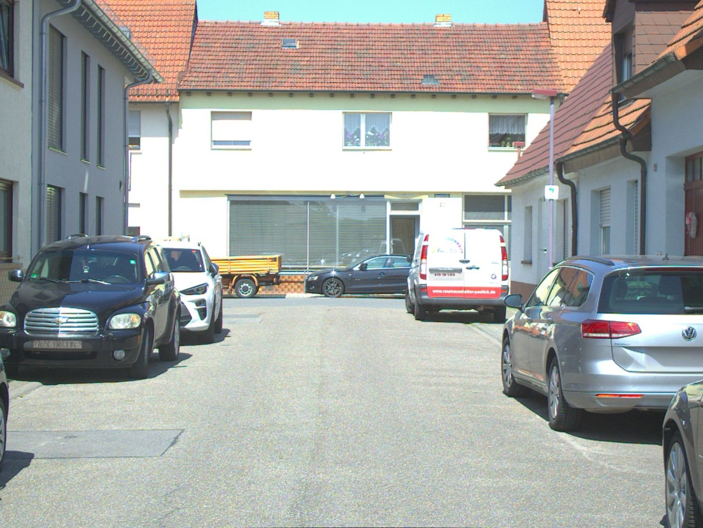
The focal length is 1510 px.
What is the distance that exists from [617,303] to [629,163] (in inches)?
523

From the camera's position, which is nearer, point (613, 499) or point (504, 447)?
point (613, 499)

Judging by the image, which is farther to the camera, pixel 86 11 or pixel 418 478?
pixel 86 11

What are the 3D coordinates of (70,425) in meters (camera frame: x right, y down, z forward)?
(-2.45, 1.39, 13.09)

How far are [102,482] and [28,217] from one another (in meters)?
15.0

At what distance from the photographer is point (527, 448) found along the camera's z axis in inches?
460

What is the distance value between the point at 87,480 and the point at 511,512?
9.72ft

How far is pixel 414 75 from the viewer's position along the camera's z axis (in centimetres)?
4953

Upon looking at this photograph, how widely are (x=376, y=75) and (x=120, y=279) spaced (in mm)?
31395

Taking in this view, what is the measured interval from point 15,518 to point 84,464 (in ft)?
6.90

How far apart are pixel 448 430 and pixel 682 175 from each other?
9.78m

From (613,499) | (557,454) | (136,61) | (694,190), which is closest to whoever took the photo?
(613,499)

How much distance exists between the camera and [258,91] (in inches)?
1906

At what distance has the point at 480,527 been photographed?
8336 millimetres

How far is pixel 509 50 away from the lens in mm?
51314

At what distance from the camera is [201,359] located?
20.3 meters

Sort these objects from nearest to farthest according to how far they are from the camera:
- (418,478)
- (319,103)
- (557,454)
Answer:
(418,478)
(557,454)
(319,103)

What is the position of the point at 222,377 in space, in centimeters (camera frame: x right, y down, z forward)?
(-149, 130, 1737)

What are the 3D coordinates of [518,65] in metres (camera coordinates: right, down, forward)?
(5.58, -6.58, 50.21)

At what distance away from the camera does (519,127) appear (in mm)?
49278

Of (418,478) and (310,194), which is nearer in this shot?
(418,478)

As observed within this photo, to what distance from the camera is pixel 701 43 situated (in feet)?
66.7

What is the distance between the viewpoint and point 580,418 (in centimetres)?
1226
